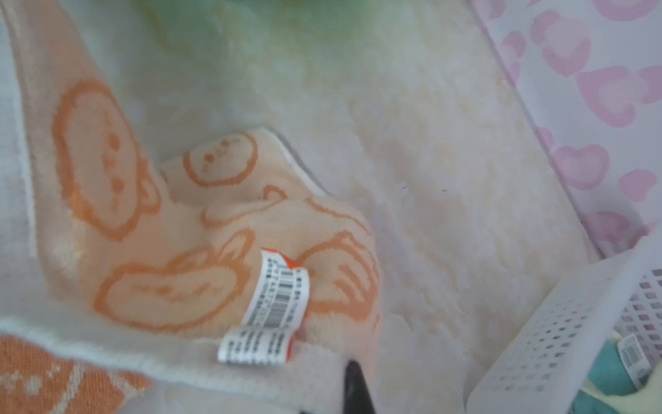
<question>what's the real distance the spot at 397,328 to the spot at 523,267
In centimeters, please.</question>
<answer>16.6</answer>
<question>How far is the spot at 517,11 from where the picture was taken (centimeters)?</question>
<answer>39.9</answer>
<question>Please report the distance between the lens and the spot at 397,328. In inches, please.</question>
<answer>11.2</answer>
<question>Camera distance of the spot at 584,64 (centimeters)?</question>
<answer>37.0</answer>
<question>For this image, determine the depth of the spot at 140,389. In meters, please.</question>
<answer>0.202</answer>
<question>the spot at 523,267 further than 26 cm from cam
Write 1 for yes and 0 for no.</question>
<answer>1</answer>
